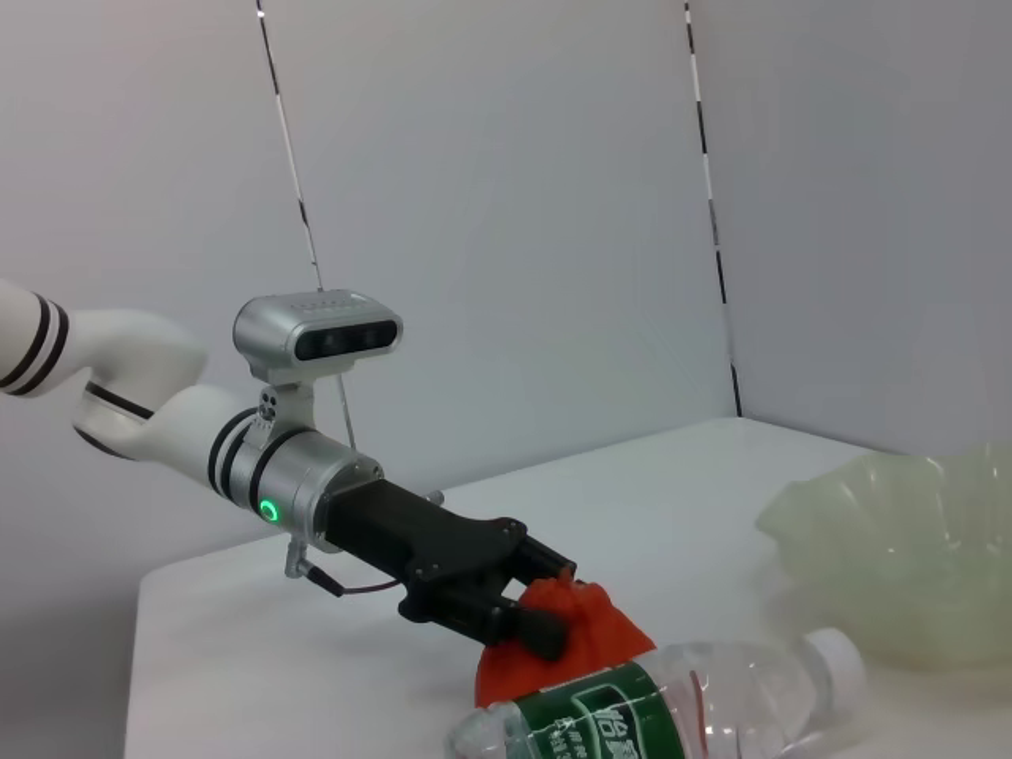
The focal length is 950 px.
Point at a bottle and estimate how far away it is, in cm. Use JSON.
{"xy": [693, 699], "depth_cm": 38.3}
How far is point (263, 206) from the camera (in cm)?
84.4
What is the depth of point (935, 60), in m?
0.66
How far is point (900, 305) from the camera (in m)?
0.75
